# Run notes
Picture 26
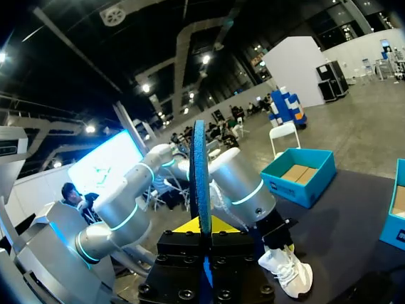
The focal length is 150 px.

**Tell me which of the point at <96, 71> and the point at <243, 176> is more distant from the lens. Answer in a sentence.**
It's the point at <96, 71>.

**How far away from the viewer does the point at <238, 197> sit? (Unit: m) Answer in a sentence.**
The depth is 0.33 metres.

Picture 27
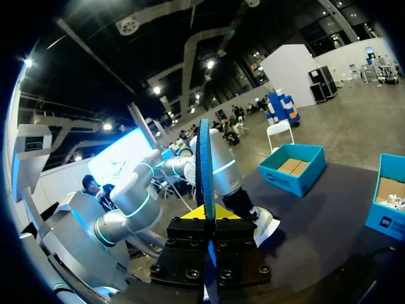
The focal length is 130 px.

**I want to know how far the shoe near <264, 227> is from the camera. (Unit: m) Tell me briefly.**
Approximately 0.42 metres.

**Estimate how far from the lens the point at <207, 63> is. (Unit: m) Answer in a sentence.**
It's about 5.65 metres away.

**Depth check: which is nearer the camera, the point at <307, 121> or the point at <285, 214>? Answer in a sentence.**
It looks like the point at <285, 214> is nearer.

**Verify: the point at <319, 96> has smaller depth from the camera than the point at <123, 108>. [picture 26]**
yep

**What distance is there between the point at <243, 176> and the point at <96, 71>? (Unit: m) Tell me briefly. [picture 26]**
Around 5.72 metres, point to point.

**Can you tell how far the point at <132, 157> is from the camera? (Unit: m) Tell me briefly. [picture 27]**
1.69 metres or so.

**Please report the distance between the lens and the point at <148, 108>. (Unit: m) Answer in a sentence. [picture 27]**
That's 6.02 metres.

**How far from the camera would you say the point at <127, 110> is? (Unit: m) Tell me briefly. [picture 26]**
Looks like 5.97 metres.

